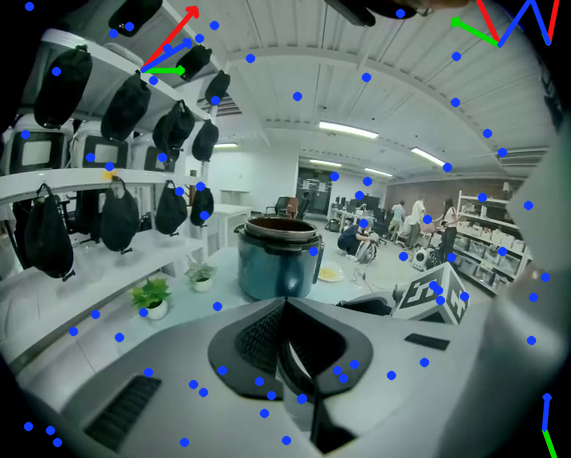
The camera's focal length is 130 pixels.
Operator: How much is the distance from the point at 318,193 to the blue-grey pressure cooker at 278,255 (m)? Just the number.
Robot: 5.16
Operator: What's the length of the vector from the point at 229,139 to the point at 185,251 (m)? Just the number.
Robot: 4.86
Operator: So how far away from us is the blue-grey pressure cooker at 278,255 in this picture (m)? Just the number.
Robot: 0.27
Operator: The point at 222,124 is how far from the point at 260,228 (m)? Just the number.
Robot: 4.68
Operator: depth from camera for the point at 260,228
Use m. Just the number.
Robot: 0.32
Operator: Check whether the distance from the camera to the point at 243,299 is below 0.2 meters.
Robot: Nope.
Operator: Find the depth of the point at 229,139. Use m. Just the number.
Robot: 4.00
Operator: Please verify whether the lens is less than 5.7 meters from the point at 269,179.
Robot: Yep.
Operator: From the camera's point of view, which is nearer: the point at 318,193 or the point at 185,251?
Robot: point at 185,251
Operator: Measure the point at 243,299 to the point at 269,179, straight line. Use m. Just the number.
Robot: 4.48
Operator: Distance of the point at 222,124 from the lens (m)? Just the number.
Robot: 3.22
